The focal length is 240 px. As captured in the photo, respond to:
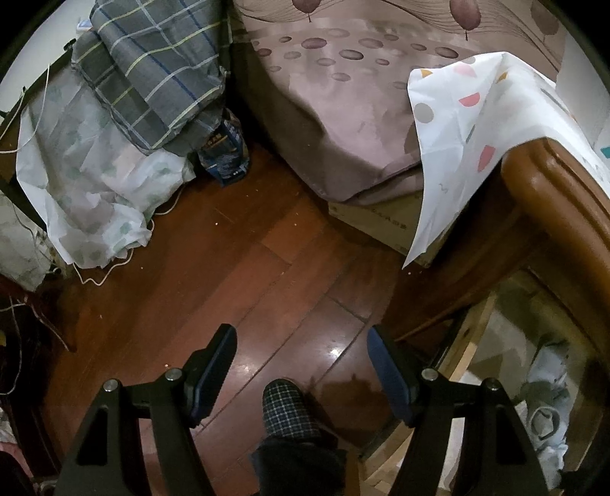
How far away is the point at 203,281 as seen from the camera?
64.2cm

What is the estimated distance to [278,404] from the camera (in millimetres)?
406

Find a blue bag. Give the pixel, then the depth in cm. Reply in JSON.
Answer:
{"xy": [225, 152], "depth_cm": 67.0}

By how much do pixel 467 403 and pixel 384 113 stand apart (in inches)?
18.04

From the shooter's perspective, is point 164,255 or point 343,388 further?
point 164,255

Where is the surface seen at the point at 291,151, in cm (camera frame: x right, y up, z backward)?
(-3.0, 31.6, -61.6)

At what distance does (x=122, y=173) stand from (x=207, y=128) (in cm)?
34.4

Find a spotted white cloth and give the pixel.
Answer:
[469, 133]

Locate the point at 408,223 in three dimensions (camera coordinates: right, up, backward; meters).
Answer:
(0.221, 0.082, -0.446)

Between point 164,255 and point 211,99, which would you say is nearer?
point 211,99

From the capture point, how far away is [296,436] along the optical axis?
13.62 inches

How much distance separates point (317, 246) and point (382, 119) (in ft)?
1.187

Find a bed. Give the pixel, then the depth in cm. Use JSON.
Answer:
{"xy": [361, 115], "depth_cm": 37.9}

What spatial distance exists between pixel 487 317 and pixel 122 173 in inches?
36.93

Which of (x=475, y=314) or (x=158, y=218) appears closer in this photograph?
(x=475, y=314)

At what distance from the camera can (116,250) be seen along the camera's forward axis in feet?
2.173

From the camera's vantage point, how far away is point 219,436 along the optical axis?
17.69 inches

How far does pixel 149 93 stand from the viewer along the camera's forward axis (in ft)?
1.281

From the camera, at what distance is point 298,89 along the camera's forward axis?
0.398 m

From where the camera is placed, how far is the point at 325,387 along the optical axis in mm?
477
